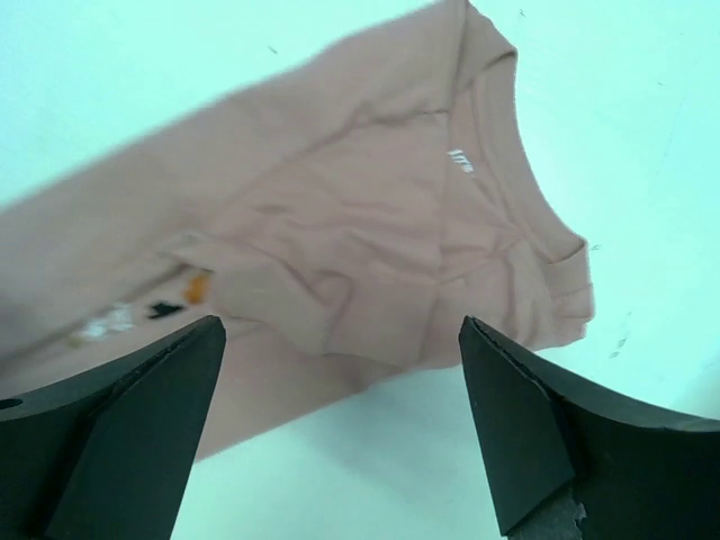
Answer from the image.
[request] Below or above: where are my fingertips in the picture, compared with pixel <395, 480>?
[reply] Above.
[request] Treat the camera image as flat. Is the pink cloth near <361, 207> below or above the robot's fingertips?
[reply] Above.
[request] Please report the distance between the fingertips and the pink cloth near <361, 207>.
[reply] About 17.1 cm.
